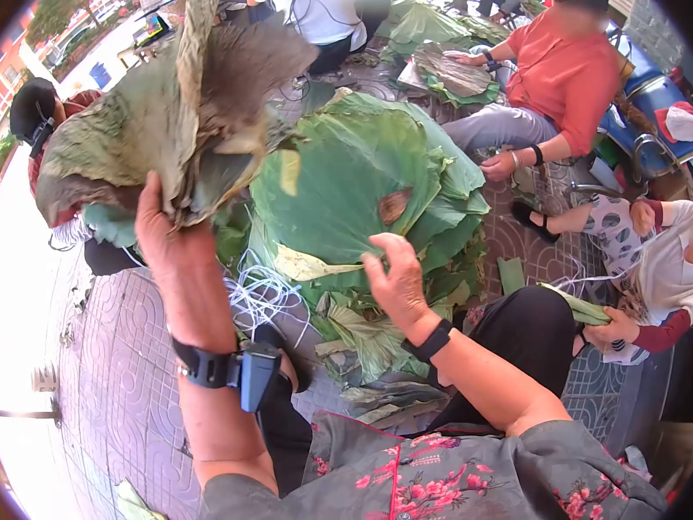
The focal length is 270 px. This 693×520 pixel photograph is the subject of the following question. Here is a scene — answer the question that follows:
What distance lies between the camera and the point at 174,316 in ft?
0.64

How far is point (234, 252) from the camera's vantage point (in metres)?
0.85

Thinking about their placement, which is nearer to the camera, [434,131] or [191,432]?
[191,432]

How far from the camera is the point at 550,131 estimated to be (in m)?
0.66

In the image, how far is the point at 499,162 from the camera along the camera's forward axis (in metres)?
0.62

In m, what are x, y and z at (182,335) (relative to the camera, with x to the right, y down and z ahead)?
(-0.145, 0.067, 0.197)

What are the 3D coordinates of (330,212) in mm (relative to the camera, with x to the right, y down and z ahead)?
(-30, -88, 488)

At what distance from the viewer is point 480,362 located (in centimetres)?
29.3

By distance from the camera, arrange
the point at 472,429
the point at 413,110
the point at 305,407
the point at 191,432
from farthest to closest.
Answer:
1. the point at 305,407
2. the point at 413,110
3. the point at 472,429
4. the point at 191,432

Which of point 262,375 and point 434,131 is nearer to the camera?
point 262,375

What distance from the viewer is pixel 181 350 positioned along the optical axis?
20.1cm

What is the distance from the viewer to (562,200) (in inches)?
36.47

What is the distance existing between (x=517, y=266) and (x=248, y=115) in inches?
36.60

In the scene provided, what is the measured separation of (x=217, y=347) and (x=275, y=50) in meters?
0.29

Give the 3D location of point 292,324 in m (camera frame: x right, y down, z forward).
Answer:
(-0.170, 0.204, 0.811)

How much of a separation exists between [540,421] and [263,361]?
0.33 m

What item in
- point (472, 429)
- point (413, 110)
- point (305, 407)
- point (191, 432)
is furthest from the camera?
point (305, 407)

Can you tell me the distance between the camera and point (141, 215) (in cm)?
18.5

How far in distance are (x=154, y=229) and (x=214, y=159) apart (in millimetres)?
80

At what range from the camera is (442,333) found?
321mm

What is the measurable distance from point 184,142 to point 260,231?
2.078 ft

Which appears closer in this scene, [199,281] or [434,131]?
[199,281]

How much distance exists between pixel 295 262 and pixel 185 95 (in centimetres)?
40.6
